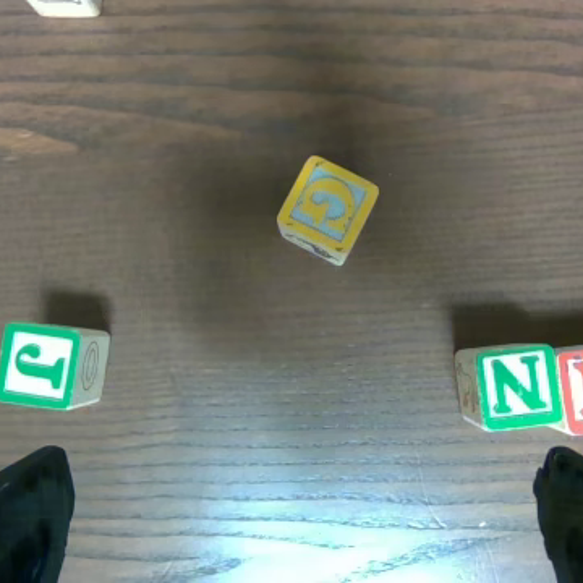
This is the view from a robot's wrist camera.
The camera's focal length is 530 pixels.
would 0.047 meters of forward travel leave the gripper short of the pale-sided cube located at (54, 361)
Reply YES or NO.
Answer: YES
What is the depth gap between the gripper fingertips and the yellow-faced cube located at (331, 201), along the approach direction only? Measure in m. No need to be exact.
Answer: It's 0.12 meters.
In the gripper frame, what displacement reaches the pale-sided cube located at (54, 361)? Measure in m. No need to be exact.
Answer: It's 0.09 meters to the left, 0.04 meters down and 0.09 meters forward.
